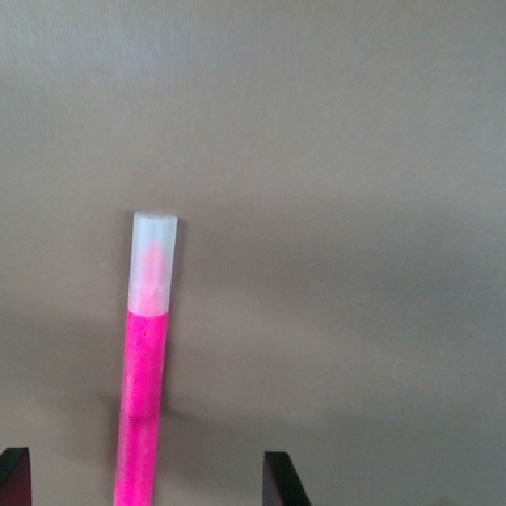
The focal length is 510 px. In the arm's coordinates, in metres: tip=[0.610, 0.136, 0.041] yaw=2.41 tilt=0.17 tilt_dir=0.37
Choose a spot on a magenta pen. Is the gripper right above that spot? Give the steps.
Magenta pen: pixel (140, 391)
Going straight down, the gripper lands at: (164, 409)
Gap right in the image: about -0.008 m
Gap up in the image: about 0.010 m
Image right, in the arm's axes = (cos(yaw), sin(yaw)) = (cos(2.41), sin(2.41)) = (-0.744, 0.668)
Image up, in the arm's axes = (-sin(yaw), cos(yaw)) = (-0.668, -0.744)
Move = gap right * image right + gap up * image up = -0.008 * (-0.744, 0.668) + 0.010 * (-0.668, -0.744) = (-0.001, -0.013) m
New position = tip + move = (0.610, 0.136) + (-0.001, -0.013) = (0.609, 0.123) m
Length of the move = sqrt((-0.001)^2 + (-0.013)^2) = 0.013 m
Lined up (within 0.02 m)? 0.013 < 0.02, so yes
